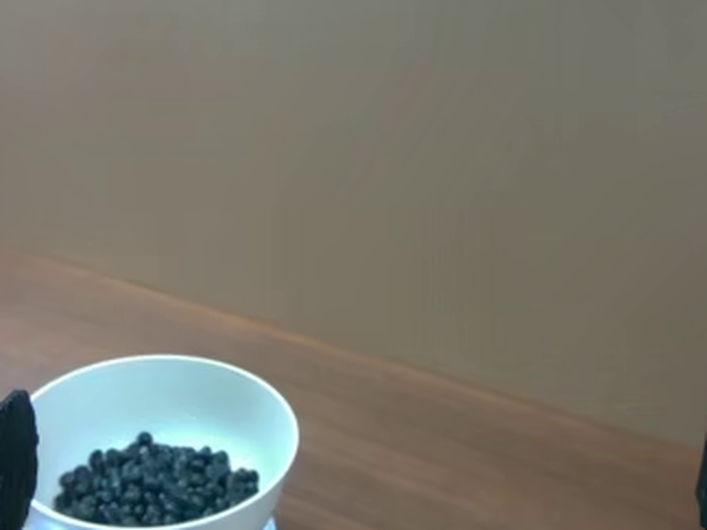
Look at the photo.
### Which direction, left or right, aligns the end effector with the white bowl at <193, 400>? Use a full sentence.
The white bowl at <193, 400> is positioned to the gripper's left.

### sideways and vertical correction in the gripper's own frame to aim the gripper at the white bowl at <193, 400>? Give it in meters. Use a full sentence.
To center the white bowl at <193, 400> on the tool axis, the gripper moves 0.134 meters to the left and 0.273 meters down.

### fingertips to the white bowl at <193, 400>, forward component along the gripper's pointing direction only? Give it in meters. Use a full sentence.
In the pointing direction, the distance still to close between the jaws and the white bowl at <193, 400> is 0.314 meters.

